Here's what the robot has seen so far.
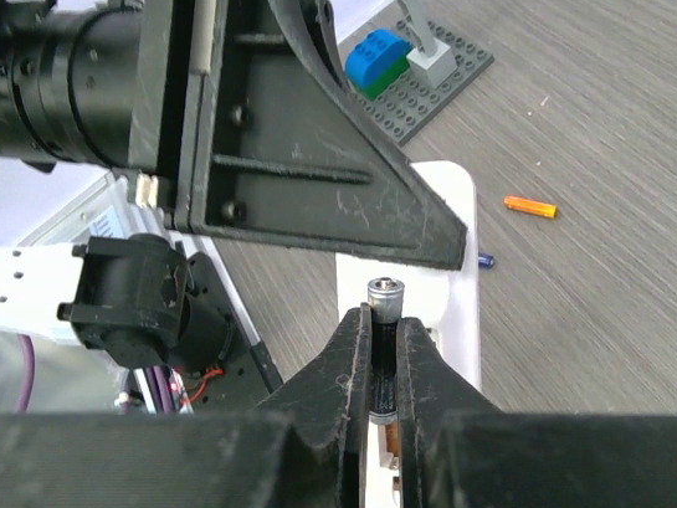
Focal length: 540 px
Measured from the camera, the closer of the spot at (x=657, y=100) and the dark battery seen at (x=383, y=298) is the dark battery seen at (x=383, y=298).
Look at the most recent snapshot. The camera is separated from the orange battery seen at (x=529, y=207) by 42.2 cm.
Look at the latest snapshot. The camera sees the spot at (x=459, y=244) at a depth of 16.2 cm.
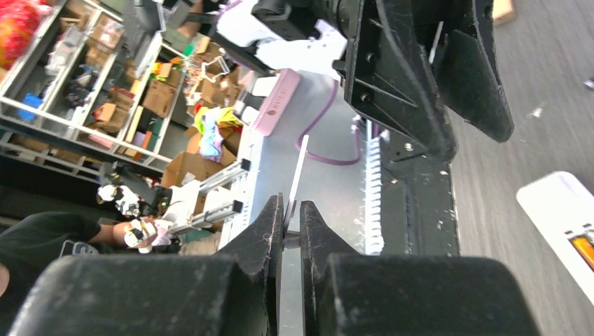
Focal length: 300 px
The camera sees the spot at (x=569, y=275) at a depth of 26.4 cm.
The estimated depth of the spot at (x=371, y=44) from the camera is 19.2 cm.
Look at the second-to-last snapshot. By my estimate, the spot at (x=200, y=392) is 48.5 cm from the camera.
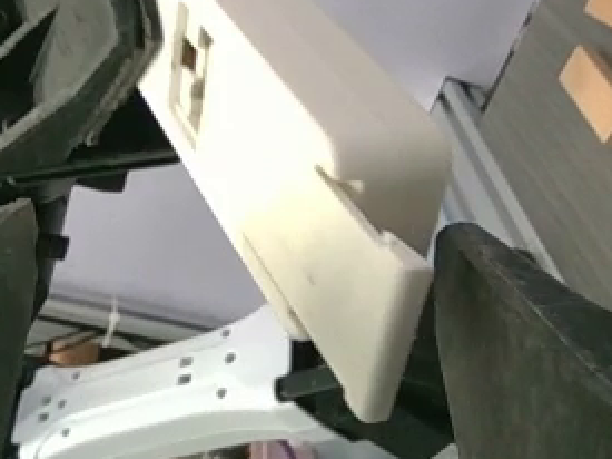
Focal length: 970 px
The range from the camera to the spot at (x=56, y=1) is 20.9 cm.
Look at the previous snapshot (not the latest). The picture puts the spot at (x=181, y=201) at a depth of 93.2 cm.
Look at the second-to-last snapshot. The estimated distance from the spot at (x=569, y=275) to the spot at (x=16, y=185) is 521.7 cm.
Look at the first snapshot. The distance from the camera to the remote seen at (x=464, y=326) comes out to 17.6 cm.
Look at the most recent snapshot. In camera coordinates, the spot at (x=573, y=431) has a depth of 9.0 cm.
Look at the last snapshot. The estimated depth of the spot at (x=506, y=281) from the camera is 11.4 cm.
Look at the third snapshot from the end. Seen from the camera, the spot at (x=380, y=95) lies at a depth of 54.6 cm.
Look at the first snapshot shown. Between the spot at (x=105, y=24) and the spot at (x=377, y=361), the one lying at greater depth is the spot at (x=105, y=24).
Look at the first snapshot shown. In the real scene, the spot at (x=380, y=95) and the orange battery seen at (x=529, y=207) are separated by 20.8 cm, point to point.
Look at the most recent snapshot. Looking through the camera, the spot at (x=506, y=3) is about 74.0 cm away.
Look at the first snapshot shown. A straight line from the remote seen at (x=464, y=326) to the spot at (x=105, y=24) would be 15.9 cm long.
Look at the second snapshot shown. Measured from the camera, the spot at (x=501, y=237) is 31.3 cm away.
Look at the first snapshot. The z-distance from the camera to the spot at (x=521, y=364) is 38.0 cm.
